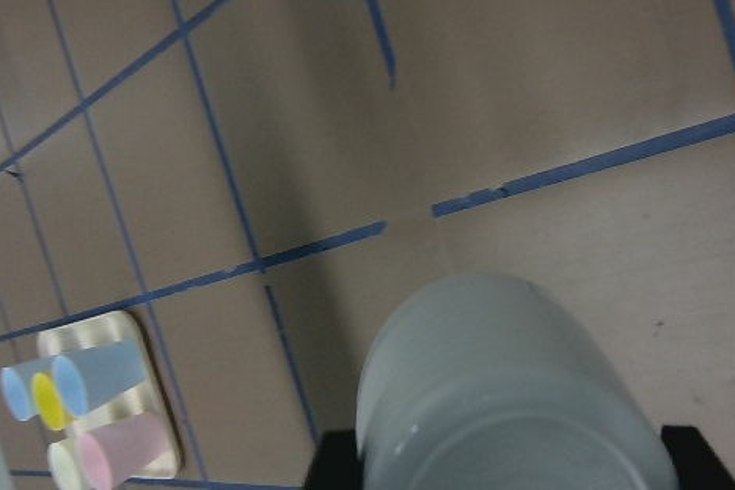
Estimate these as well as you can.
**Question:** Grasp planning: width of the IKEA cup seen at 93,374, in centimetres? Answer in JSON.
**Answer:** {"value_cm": 6.4}

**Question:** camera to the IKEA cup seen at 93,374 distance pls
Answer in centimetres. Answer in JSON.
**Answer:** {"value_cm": 83.5}

